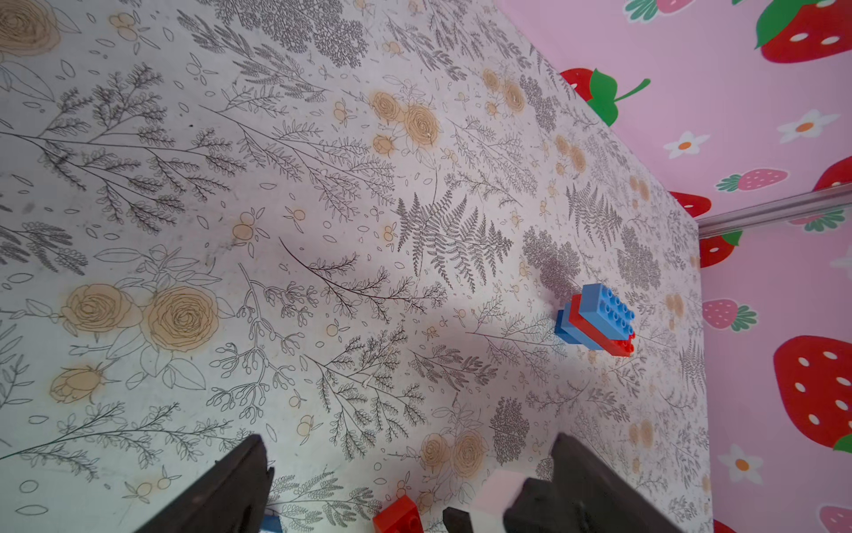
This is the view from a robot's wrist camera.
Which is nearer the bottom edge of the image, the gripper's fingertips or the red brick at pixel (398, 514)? The red brick at pixel (398, 514) is closer to the bottom edge than the gripper's fingertips.
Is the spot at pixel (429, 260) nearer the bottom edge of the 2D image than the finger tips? No.
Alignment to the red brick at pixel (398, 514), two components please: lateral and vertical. Go 1.3 cm left and 16.9 cm down.
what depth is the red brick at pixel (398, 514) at About 23.0 cm.
